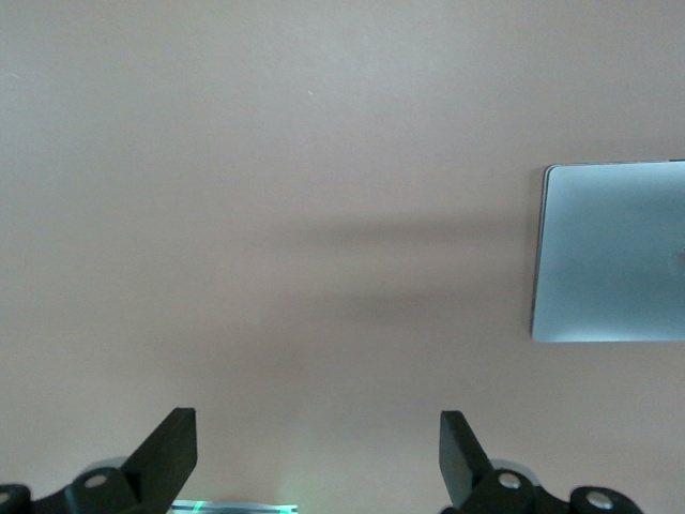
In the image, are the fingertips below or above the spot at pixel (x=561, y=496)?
The fingertips appear above the spot at pixel (x=561, y=496) in the image.
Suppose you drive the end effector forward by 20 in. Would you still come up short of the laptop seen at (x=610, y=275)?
no
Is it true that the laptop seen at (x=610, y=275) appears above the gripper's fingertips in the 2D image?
Yes.
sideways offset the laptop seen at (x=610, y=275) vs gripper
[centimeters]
About 31.2 cm to the right.
